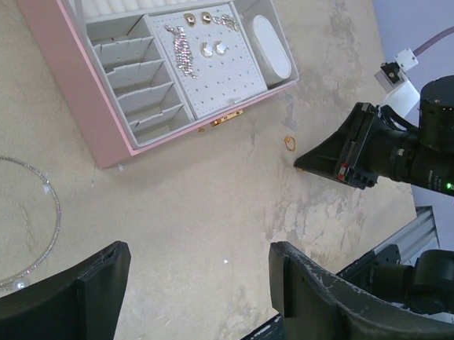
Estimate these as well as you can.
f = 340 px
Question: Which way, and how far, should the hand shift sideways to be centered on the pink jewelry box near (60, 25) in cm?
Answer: 11.2 cm left

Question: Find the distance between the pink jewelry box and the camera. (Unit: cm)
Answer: 24.9 cm

